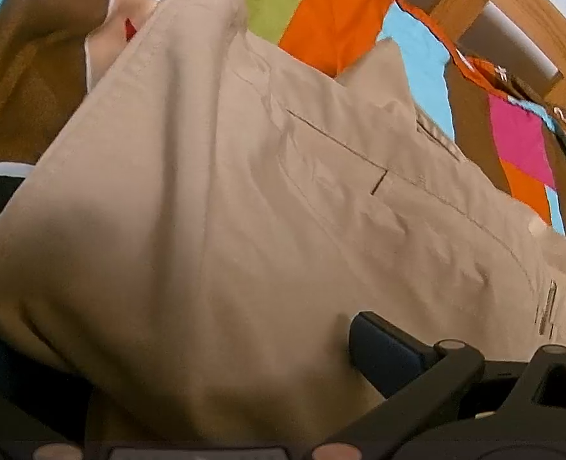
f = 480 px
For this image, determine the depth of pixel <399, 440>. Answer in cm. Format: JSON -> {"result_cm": 6.9}
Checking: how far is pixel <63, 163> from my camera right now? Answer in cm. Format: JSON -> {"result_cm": 11.9}
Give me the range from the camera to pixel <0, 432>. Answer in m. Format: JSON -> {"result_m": 0.060}
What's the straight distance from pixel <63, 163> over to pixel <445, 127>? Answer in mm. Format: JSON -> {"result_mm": 339}
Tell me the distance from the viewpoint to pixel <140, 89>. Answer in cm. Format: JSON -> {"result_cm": 14.0}
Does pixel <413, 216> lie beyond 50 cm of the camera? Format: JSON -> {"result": false}
